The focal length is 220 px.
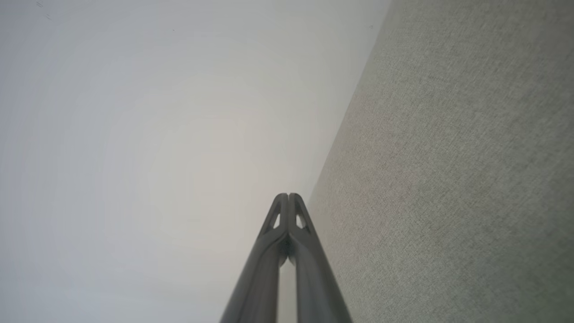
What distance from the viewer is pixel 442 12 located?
0.194 m

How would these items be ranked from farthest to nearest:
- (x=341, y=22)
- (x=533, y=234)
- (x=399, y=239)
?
(x=341, y=22), (x=399, y=239), (x=533, y=234)

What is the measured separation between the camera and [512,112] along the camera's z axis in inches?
4.84

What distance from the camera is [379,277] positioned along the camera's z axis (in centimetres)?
20.3

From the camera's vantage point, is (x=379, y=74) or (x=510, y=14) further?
(x=379, y=74)

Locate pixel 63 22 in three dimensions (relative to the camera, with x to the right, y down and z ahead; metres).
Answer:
(-0.420, -0.266, 0.389)

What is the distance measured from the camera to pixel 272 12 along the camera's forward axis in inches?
17.55

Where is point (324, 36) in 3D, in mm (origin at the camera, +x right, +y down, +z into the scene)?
(85, -275, 477)

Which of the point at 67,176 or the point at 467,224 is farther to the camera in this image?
the point at 67,176

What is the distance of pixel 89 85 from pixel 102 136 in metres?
0.112

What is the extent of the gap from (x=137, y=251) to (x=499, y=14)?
855 millimetres

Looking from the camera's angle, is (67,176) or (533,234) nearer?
(533,234)

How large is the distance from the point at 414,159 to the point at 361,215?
0.090 m

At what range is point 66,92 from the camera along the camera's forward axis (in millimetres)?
441

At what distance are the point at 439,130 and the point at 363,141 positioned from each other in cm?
11.5

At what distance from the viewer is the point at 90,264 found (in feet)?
2.107

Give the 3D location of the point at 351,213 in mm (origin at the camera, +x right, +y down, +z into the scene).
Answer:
(81, 64, 275)

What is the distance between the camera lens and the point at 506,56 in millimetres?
131

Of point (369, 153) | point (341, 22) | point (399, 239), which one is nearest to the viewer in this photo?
point (399, 239)

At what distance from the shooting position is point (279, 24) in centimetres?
45.4

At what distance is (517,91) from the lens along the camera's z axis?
0.122 meters

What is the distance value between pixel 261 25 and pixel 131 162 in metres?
0.437

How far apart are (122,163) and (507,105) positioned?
666 mm
